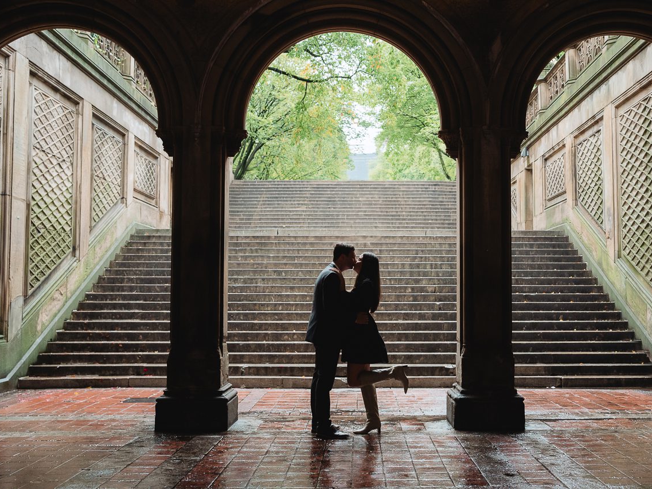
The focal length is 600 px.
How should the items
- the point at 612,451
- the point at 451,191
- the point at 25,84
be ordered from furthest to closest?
the point at 451,191
the point at 25,84
the point at 612,451

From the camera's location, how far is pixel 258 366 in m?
8.51

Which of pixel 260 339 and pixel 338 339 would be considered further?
pixel 260 339

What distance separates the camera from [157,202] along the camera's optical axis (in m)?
15.6

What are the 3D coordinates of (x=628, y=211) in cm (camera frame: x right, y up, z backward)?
(520, 56, -1014)

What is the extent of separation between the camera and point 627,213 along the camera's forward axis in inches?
400

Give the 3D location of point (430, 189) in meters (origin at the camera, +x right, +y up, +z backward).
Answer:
(3.14, 1.66, -17.88)

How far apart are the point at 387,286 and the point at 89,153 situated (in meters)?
6.01

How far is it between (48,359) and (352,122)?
2248cm

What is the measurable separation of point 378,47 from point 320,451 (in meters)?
13.9

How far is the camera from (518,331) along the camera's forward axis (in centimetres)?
948

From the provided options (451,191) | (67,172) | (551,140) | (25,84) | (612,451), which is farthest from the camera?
(451,191)

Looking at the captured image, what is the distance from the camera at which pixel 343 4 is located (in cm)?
627

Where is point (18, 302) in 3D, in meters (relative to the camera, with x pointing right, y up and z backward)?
(-4.38, -0.83, -8.62)

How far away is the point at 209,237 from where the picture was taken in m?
6.06

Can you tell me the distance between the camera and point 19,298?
866 centimetres

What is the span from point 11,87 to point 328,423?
662 centimetres

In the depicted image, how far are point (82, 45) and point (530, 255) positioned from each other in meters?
9.35

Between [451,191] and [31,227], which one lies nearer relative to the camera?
[31,227]

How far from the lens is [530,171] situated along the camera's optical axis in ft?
54.0

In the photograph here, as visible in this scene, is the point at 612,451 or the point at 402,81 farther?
the point at 402,81

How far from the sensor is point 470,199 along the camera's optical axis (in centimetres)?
612

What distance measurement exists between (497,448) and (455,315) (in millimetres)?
4794
